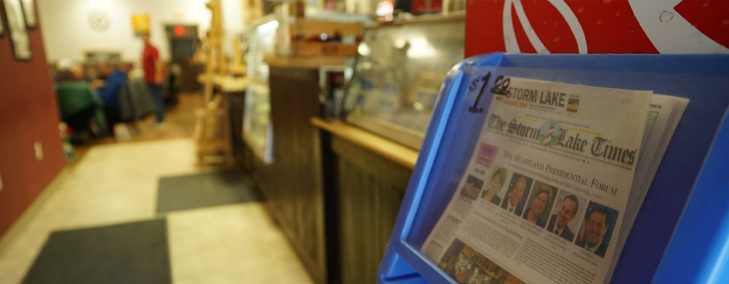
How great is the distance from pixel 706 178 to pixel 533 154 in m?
0.29

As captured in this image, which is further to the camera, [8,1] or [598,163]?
[8,1]

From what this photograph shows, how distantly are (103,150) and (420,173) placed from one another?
236 inches

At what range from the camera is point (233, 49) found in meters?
5.44

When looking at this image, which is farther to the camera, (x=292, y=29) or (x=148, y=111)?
(x=148, y=111)

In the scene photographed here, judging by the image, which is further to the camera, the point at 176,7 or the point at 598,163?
the point at 176,7

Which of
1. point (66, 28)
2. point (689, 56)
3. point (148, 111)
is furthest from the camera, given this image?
point (66, 28)

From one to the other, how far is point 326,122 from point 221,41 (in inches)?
129

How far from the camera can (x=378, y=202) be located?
1646 millimetres

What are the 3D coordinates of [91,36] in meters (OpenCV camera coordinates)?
(-6.44, -2.48, 10.05)

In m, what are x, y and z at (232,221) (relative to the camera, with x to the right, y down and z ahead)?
(-1.04, 0.63, 3.35)

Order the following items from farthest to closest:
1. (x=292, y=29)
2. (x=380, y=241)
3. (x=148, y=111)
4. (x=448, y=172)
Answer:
(x=148, y=111) > (x=292, y=29) > (x=380, y=241) > (x=448, y=172)

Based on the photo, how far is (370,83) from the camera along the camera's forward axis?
1937 millimetres

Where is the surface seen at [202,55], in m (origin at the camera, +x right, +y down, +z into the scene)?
(-2.47, -1.32, 6.52)

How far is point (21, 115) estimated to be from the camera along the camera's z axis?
335 centimetres

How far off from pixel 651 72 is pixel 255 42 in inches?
176

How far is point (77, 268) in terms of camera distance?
261cm

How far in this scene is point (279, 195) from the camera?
9.96 feet

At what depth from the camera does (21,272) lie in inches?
99.2

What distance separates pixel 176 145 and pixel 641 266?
20.0ft

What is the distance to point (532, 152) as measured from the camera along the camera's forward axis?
732 mm

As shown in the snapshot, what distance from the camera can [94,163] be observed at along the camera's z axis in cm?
500

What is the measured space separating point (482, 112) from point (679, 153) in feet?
1.18
